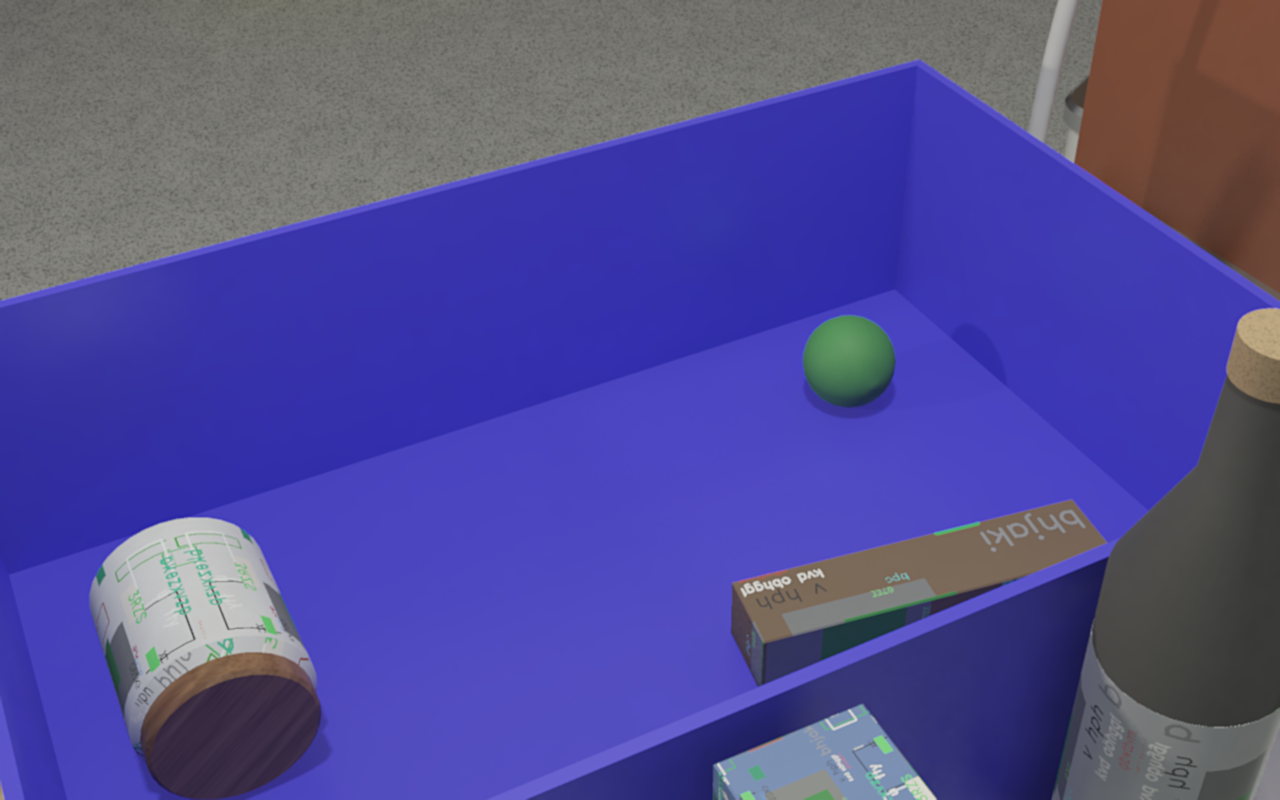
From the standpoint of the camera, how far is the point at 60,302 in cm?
77.8

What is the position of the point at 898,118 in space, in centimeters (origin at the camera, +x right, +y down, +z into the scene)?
(16.3, -17.7, 97.0)

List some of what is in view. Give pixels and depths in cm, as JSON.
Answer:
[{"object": "box", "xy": [894, 586], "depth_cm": 78.0}, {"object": "jar", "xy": [204, 659], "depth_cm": 69.0}]

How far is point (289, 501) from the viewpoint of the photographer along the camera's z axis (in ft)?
2.944

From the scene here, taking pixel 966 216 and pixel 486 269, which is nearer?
pixel 486 269

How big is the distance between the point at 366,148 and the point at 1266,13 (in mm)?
1766

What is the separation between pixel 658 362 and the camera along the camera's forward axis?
992 mm

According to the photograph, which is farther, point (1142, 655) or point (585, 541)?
point (585, 541)

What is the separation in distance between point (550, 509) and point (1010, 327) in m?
0.305

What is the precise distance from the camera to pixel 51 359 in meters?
0.793

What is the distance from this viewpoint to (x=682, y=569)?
847 mm

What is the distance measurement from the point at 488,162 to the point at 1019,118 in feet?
2.893

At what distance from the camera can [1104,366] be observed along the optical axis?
34.40 inches

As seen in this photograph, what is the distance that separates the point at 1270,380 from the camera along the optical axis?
0.499m

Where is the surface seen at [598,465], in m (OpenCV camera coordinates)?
(-0.025, 0.039, 0.917)

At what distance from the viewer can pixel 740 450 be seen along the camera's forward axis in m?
0.925

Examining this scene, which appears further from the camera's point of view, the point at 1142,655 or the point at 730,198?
the point at 730,198

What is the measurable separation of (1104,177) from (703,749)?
2.453 ft
